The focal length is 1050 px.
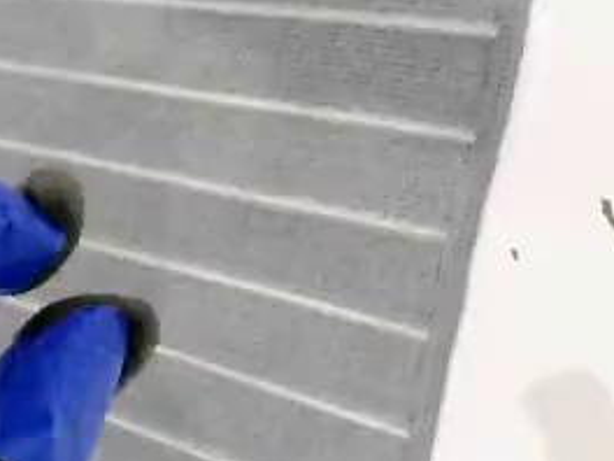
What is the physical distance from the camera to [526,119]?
23.7 cm

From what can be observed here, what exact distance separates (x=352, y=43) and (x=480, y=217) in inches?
2.09

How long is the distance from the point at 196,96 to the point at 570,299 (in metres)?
0.111

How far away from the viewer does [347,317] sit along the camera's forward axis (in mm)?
261

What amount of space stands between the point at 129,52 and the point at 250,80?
4.3cm

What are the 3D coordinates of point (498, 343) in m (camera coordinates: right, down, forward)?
(0.043, 0.025, 0.243)

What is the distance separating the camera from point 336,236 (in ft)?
0.859

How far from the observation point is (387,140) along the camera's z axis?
0.834 ft

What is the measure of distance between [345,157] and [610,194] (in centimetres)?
6.3

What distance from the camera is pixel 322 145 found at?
10.36 inches

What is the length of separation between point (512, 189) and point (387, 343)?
0.048 m

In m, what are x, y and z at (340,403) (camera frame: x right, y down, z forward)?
(0.008, 0.043, 0.262)

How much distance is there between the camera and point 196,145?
282 millimetres

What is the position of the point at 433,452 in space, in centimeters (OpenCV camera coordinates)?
(2.9, 5.2, 25.1)

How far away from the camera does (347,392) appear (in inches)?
10.29

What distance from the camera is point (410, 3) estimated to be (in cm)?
25.0

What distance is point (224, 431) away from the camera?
28.0cm

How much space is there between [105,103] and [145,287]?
55 millimetres
